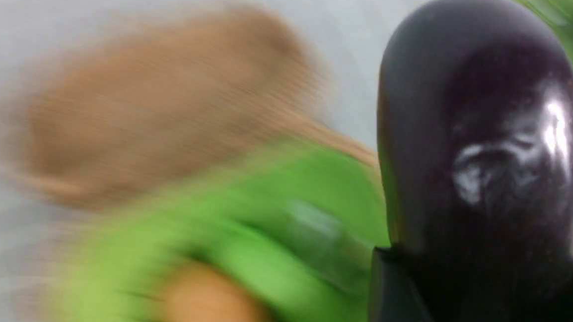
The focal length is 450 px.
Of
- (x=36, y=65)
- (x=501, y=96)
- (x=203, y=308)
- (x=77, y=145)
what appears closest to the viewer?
(x=501, y=96)

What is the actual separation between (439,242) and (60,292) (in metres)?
0.29

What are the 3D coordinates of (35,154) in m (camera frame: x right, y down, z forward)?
(-0.212, -0.006, 0.386)

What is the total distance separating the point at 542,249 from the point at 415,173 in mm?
29

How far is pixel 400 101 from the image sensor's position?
9.3cm

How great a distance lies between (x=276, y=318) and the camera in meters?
0.34

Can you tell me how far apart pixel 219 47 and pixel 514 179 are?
407 mm

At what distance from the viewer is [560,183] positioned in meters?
0.09

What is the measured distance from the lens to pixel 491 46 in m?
0.09

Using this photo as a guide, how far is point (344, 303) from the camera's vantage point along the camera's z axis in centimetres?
35.6

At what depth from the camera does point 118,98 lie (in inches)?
17.37

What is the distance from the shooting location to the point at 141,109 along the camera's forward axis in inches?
17.02

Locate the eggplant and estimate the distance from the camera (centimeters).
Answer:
[478,134], 8.4 centimeters

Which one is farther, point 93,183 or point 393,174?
point 93,183

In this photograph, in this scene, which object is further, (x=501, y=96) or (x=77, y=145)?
(x=77, y=145)

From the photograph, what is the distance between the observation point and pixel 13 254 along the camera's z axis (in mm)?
425

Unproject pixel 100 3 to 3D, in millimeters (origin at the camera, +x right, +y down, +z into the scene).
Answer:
(-210, -178, 517)

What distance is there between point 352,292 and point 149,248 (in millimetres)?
163
